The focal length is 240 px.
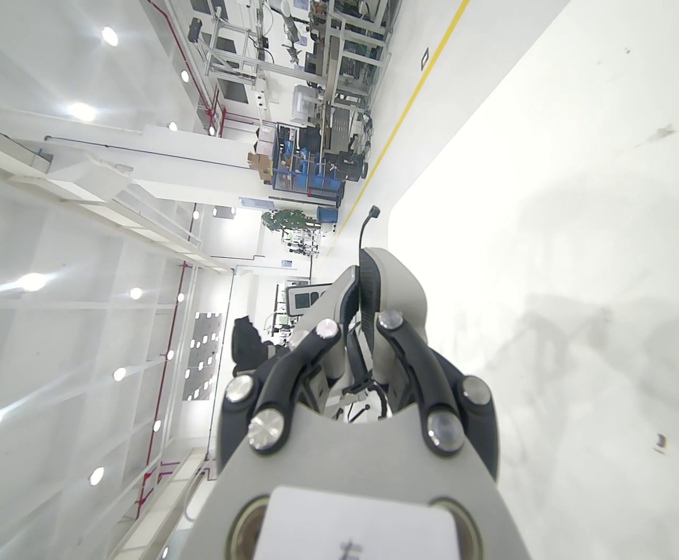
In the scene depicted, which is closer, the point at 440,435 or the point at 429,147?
the point at 440,435

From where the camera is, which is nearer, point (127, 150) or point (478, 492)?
point (478, 492)

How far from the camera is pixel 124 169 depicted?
413.0 cm

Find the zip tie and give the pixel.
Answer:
(374, 212)

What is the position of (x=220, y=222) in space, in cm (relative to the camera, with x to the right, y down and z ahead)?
(-398.2, -111.2, 675.5)

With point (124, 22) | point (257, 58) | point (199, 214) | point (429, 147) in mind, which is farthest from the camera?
point (199, 214)

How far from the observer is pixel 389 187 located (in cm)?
259.7

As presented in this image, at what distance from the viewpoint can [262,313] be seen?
22.542 ft

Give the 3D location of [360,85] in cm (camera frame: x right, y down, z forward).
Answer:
(1.8, -258.5, 346.1)

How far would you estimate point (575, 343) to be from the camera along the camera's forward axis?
0.199 metres

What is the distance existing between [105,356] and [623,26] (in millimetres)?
6590

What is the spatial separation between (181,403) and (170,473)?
1426mm

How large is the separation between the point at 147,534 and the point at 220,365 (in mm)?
3099

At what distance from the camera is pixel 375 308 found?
0.338 feet

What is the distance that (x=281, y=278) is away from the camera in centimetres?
710.9

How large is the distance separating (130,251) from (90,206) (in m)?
1.198

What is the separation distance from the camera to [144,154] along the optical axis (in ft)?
14.044

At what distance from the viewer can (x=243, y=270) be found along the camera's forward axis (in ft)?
22.780
